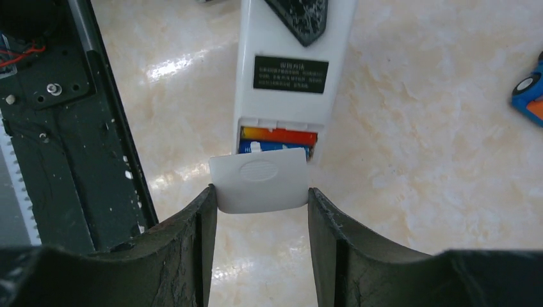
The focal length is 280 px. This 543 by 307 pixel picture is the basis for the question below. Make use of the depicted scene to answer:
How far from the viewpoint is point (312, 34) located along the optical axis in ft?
0.407

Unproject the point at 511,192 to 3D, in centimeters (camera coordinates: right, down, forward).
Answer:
(26.6, 4.2, 30.4)

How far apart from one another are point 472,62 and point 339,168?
0.191 meters

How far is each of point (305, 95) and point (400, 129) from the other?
0.205 meters

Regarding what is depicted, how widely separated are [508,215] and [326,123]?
0.292 metres

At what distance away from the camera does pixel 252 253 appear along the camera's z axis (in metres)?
0.306

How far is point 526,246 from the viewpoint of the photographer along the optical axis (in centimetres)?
30.4

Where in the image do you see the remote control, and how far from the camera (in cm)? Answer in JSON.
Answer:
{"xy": [291, 38], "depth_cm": 12.9}

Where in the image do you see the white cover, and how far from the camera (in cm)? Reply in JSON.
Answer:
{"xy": [261, 180], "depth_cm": 14.7}

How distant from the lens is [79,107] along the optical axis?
0.306m

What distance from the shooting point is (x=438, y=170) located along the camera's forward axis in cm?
30.5

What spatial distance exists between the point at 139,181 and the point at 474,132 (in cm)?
37.7

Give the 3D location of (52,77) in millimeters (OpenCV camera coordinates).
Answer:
(-240, -86, 300)

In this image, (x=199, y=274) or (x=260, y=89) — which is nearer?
(x=199, y=274)

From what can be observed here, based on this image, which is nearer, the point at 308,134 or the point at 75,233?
the point at 308,134

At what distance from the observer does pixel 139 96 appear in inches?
12.14

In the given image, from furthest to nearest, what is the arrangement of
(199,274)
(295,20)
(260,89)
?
(260,89) > (295,20) > (199,274)

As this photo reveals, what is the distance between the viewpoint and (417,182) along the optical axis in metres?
0.305

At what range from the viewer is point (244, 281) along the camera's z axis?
306 mm
